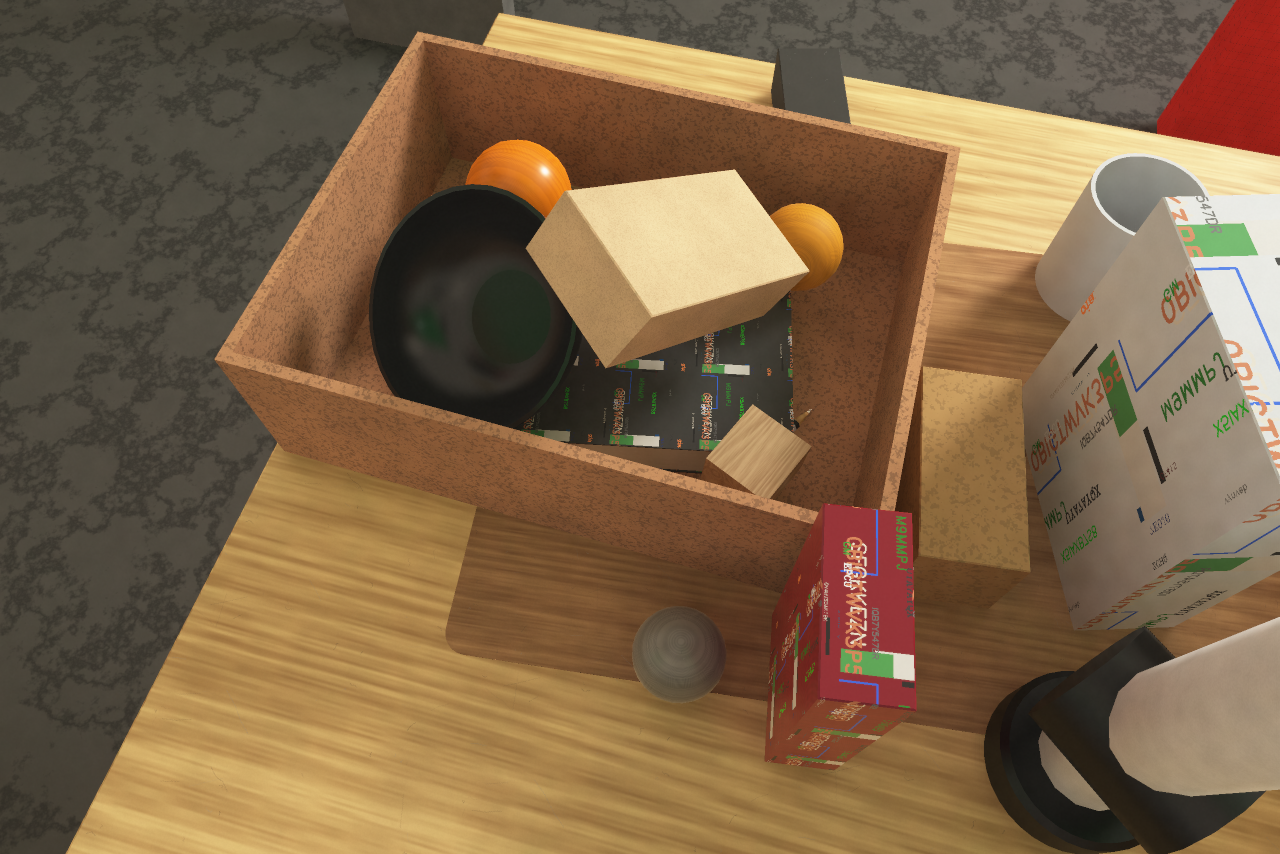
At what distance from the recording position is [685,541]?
56.1 cm

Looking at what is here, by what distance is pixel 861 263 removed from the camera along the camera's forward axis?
715mm

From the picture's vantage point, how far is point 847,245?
28.27 inches

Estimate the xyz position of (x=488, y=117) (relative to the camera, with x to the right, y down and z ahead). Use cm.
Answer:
(-12.0, -24.4, 71.3)

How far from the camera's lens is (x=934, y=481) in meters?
0.55

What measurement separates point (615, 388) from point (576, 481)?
0.11 meters

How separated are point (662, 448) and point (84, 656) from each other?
3.986 ft

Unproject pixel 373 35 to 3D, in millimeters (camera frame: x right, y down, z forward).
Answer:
(-596, -875, 2020)

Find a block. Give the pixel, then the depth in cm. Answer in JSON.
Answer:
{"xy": [756, 456], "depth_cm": 55.9}

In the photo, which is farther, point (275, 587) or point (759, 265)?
point (275, 587)

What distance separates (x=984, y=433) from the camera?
56.5cm

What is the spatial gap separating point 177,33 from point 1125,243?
2133 millimetres

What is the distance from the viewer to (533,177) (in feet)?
2.05

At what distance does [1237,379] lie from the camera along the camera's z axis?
0.42m

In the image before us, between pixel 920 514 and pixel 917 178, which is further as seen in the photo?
pixel 917 178

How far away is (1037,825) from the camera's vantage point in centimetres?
50.1

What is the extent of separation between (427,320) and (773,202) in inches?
11.06

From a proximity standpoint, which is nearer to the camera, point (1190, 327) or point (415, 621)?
point (1190, 327)
